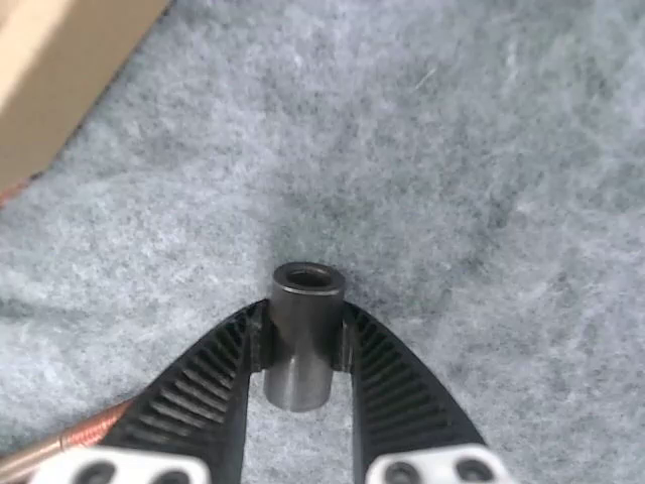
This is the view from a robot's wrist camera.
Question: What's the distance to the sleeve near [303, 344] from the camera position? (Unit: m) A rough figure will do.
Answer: 0.11

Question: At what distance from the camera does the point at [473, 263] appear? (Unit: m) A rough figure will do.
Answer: 0.12

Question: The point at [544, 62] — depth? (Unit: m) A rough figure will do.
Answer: 0.10

